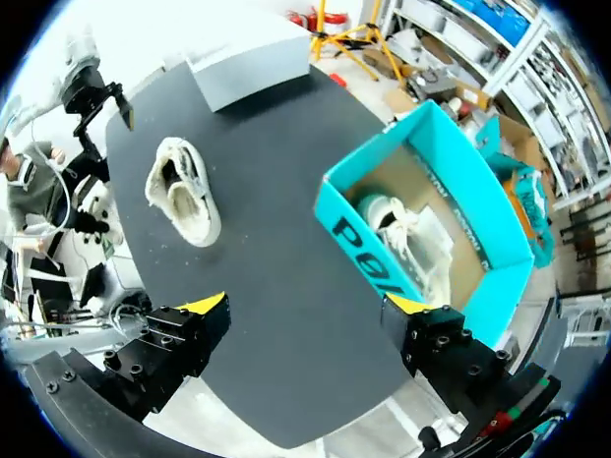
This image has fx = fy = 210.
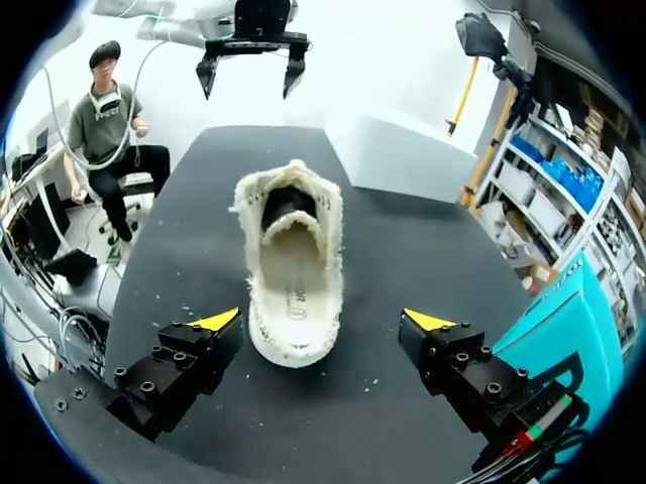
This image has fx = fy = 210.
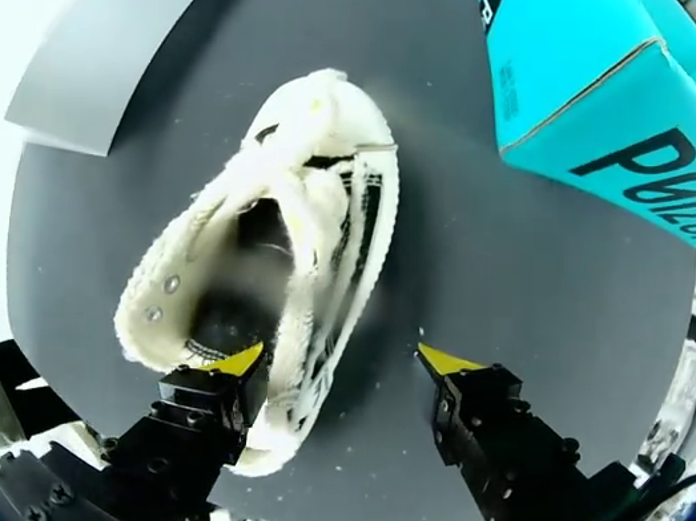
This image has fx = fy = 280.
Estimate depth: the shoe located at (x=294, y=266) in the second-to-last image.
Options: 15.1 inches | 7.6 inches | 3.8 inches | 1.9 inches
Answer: 7.6 inches
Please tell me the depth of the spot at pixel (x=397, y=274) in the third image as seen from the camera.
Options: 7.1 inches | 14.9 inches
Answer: 7.1 inches
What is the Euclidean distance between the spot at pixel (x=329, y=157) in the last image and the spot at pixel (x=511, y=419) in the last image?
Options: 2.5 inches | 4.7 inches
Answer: 4.7 inches
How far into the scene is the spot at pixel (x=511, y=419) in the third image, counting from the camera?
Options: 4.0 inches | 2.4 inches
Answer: 2.4 inches
